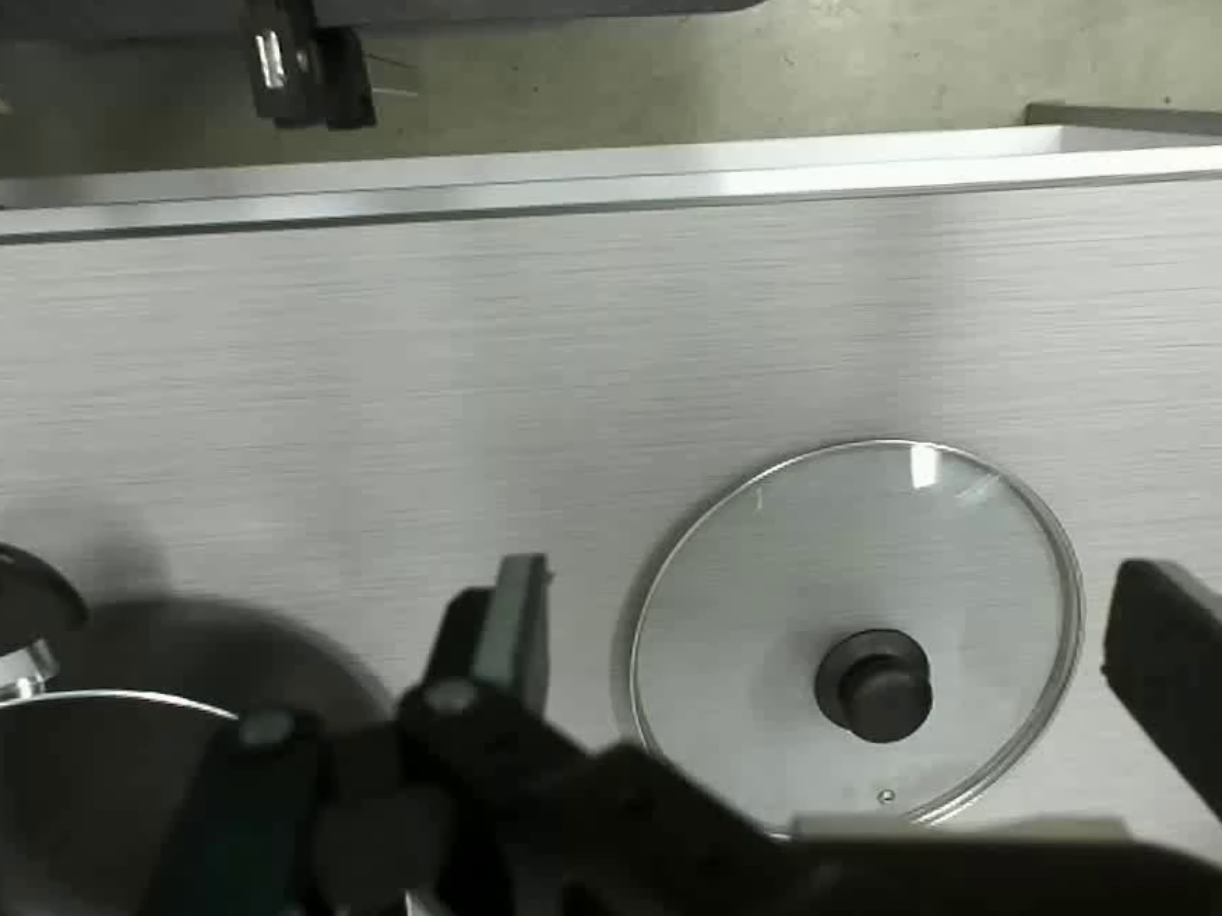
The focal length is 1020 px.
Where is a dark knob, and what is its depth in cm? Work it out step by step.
Pixel: (883, 689)
Edges: (814, 687), (932, 687)
Size in pixels = 932 - 814 = 118 px
Physical size ≈ 5.7 cm
Depth = focal length · physical size / size in pixels = 1020 · 5.7 / 118 = 49.3 cm
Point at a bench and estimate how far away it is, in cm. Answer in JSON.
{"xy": [602, 335], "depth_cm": 48.1}
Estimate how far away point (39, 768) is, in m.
0.51
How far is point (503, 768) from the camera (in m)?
0.10
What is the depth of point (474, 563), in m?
0.51
